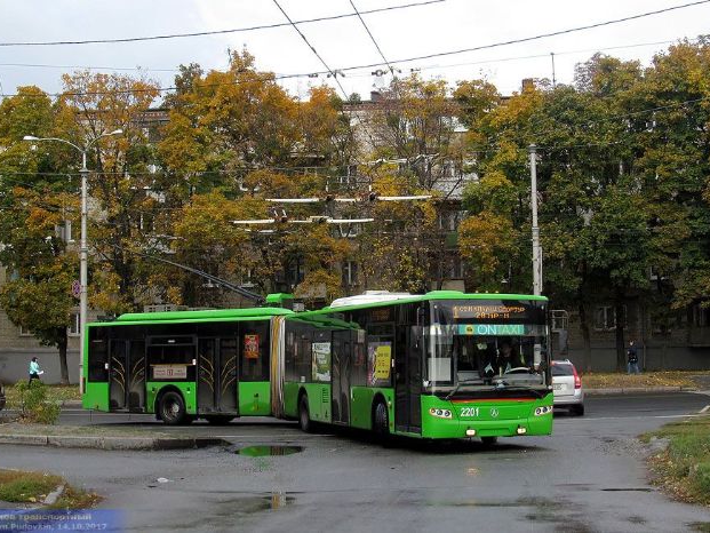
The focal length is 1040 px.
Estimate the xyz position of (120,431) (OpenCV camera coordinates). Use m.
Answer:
(-4.91, 3.46, 21.90)

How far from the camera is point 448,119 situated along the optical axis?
49506mm

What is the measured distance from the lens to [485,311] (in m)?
18.3

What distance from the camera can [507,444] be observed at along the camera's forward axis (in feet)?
66.1

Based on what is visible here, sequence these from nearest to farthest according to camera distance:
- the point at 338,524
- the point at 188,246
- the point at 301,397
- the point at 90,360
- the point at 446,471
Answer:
1. the point at 338,524
2. the point at 446,471
3. the point at 301,397
4. the point at 90,360
5. the point at 188,246

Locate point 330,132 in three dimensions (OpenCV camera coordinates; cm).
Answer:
(-114, -639, 4955)

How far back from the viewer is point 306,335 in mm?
23486

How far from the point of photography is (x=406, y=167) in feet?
157

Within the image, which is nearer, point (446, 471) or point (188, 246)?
point (446, 471)

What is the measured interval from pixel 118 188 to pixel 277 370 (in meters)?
26.1

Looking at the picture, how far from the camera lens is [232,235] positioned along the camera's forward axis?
4501 centimetres

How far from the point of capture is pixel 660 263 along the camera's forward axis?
4862cm

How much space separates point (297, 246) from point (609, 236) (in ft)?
48.3

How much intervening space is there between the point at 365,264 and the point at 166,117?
47.2 feet

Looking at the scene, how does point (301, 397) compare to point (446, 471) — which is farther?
point (301, 397)

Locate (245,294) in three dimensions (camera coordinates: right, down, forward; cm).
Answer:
(-324, 83, 3077)

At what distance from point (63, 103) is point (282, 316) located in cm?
2770

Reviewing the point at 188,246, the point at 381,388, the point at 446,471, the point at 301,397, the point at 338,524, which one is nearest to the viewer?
the point at 338,524

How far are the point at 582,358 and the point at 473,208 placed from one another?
13434 millimetres

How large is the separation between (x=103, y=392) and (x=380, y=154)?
71.4ft

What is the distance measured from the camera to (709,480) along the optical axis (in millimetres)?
12023

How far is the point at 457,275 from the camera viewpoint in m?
55.2

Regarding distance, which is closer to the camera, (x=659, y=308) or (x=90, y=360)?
(x=90, y=360)
